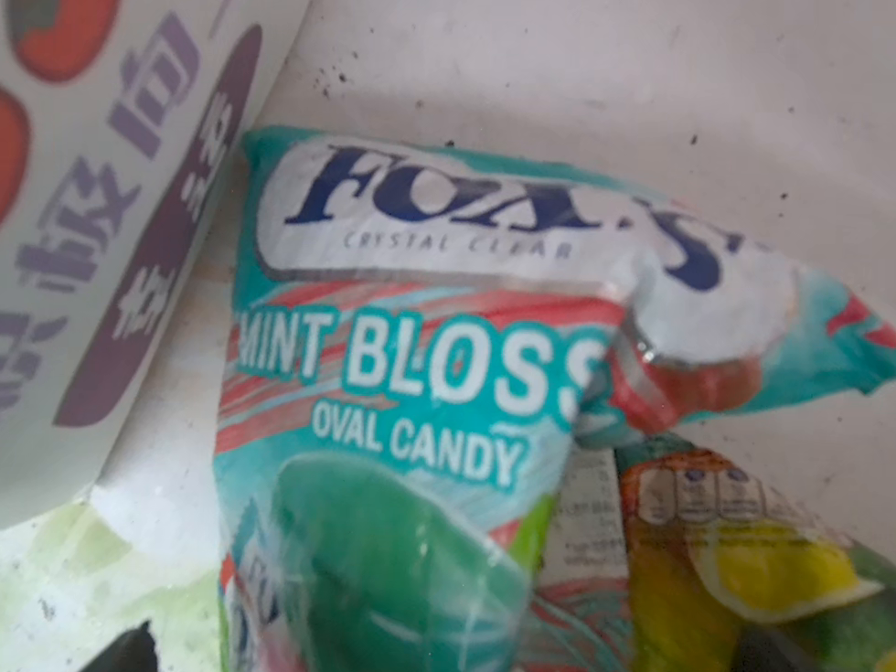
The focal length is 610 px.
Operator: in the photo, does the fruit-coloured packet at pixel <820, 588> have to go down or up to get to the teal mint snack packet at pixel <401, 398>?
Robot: up
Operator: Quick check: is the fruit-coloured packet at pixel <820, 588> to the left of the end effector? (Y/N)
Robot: N
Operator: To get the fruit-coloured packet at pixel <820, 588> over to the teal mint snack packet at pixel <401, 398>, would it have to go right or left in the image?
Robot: left
